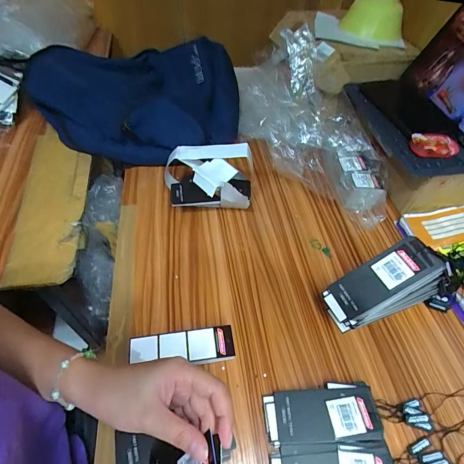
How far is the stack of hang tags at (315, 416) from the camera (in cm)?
34.0
